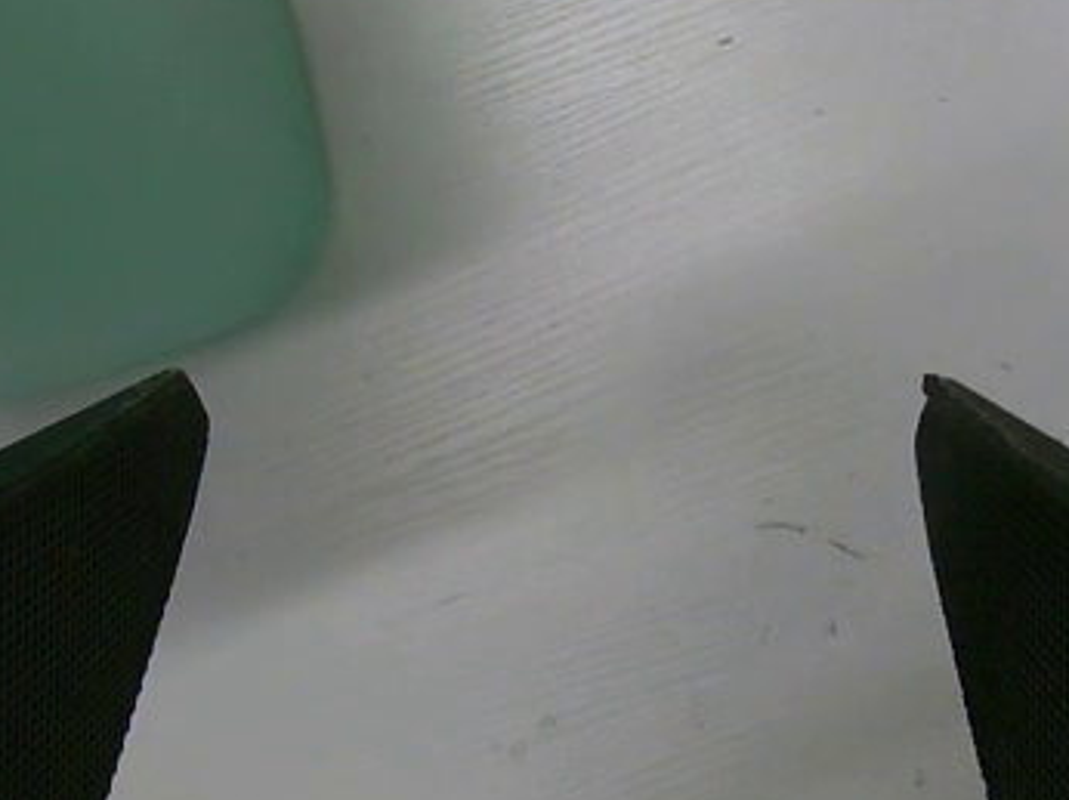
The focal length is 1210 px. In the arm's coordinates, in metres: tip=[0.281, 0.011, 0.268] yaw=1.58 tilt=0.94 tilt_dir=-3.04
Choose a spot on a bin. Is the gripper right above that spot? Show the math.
Bin: pixel (38, 174)
Where the gripper would land: (686, 354)
Error right in the picture ~ -0.111 m
Error up in the picture ~ 0.037 m
Picture right, in the arm's axes = (cos(yaw), sin(yaw)) = (cos(1.58), sin(1.58)) = (-0.009, 1.000)
Picture up, in the arm's axes = (-sin(yaw), cos(yaw)) = (-1.000, -0.009)
Move = error right * picture right + error up * picture up = -0.111 * (-0.009, 1.000) + 0.037 * (-1.000, -0.009) = (-0.036, -0.111) m
Target = tip + move = (0.281, 0.011) + (-0.036, -0.111) = (0.245, -0.100) m
Length of the move = sqrt((-0.036)**2 + (-0.111)**2) = 0.117 m
Lined up (within 0.02 m)? 0.117 >= 0.02, so no
